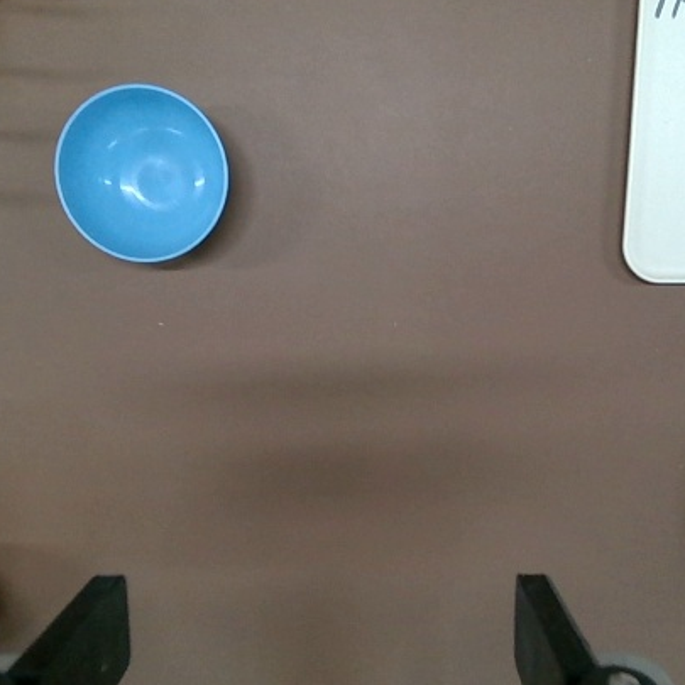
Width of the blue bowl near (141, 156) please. Approximately 13.3 cm.
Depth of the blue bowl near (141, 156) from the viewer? It's 53.9 cm away.
